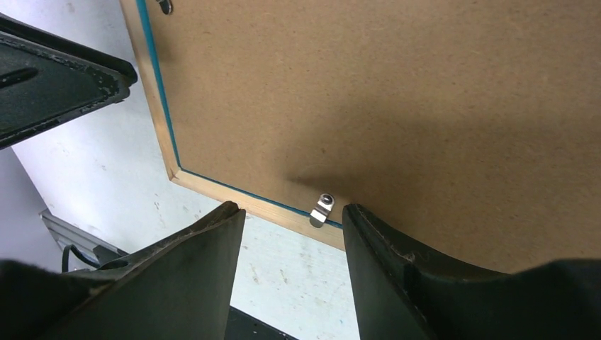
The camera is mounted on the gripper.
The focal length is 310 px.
For my depth test, please say which of pixel (125, 197) and pixel (27, 112) is the farther object.
(a) pixel (125, 197)
(b) pixel (27, 112)
=> (a)
the depth at pixel (300, 176)?
(a) 10.2 cm
(b) 16.0 cm
(c) 6.5 cm
(d) 25.3 cm
=> (b)
Can you tell how far pixel (507, 267) is from the camera?
(a) 44.7 cm
(b) 82.8 cm
(c) 13.0 cm
(d) 24.1 cm
=> (c)
Of pixel (223, 253) and pixel (296, 316), which lies nearer to the camera?
(a) pixel (223, 253)
(b) pixel (296, 316)
=> (a)
